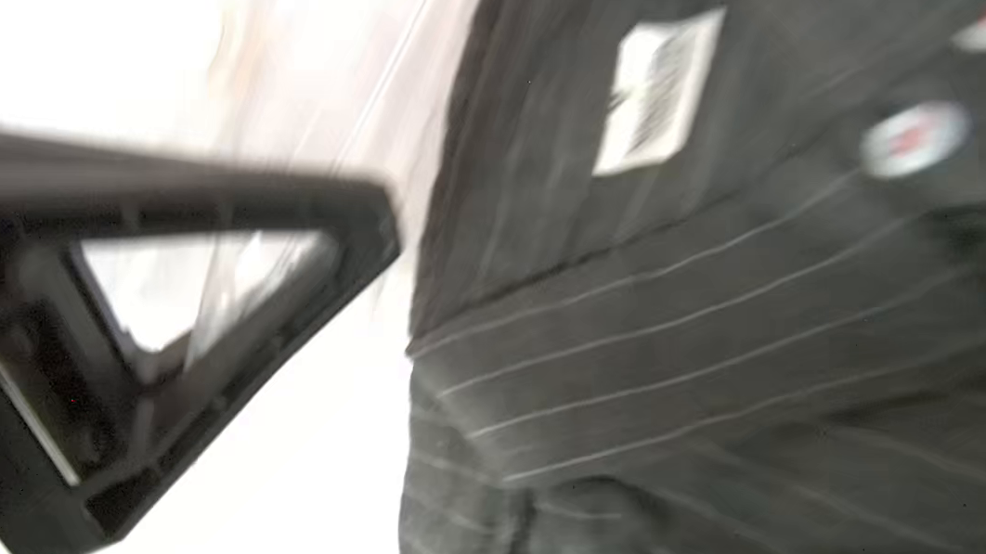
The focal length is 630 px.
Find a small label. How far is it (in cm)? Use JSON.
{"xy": [664, 51], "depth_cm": 14.2}
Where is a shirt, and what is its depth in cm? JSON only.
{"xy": [855, 496], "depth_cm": 11.7}
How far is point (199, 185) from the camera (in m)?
0.10
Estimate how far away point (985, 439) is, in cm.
10.5
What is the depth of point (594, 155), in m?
0.15
